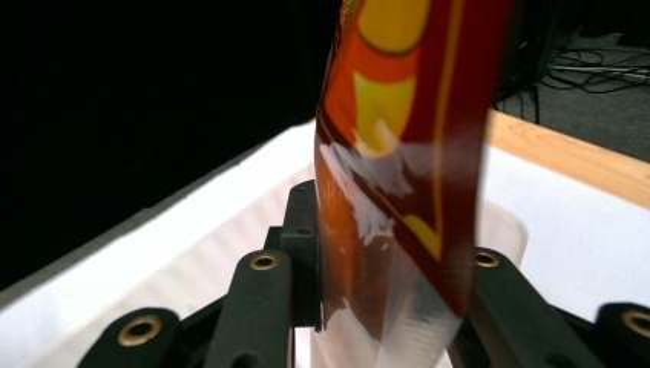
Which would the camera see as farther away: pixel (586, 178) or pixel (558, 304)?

I'd go with pixel (586, 178).

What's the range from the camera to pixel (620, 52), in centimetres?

148.3 cm, roughly.

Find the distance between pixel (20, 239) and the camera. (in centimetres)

Maybe 96.6 cm.

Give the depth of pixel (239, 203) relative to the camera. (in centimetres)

The depth is 33.6 cm.

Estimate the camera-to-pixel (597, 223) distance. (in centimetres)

It's roughly 24.6 cm from the lens.

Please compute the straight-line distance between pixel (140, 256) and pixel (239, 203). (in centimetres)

I get 10.3 cm.

